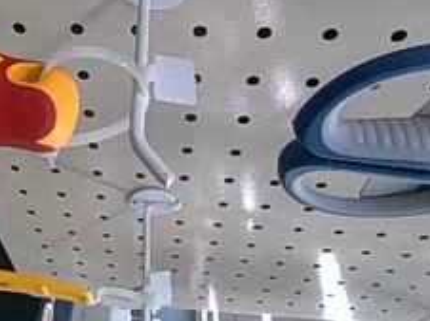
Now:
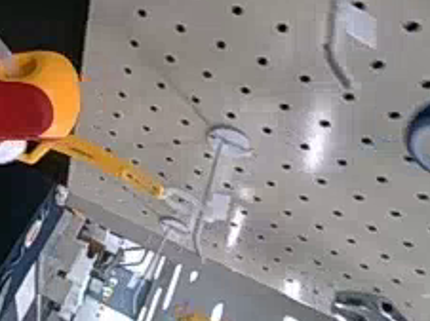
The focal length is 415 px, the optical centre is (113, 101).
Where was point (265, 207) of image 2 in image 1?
[226, 249]
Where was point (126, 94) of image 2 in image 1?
[27, 189]
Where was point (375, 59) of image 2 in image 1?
[247, 76]
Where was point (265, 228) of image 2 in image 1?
[237, 267]
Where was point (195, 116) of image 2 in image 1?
[106, 188]
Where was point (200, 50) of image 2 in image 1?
hidden
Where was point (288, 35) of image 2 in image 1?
hidden
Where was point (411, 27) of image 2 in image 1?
[264, 33]
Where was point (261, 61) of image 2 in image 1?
hidden
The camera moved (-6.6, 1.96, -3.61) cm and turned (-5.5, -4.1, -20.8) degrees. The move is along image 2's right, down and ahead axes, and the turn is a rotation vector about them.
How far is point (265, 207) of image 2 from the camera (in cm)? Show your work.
In image 1: (226, 249)
Lens distortion: small
With the camera's turn undone = (226, 249) rotated by (5.5, 4.1, 20.8) degrees = (201, 243)
Disparity in x = 201 - 265 = -64 px
Pixels from centre = 201 - 113 = 88 px
Depth = (focal length * move right - pixels from centre * move ahead) / disparity = (415 * (-6.6) - 88 * (-3.61)) / (-64) = (-2739 - (-317.68)) / (-64) = -2421.32 / (-64) = 37.8 cm
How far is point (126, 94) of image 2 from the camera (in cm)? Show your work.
In image 1: (27, 189)
Lens distortion: small
With the camera's turn undone = (27, 189) rotated by (5.5, 4.1, 20.8) degrees = (40, 118)
Disparity in x = 40 - 126 = -86 px
Pixels from centre = 40 - 113 = -73 px
Depth = (focal length * move right - pixels from centre * move ahead) / disparity = (415 * (-6.6) - (-73) * (-3.61)) / (-86) = (-2739 - 263.53) / (-86) = -3002.53 / (-86) = 34.9 cm
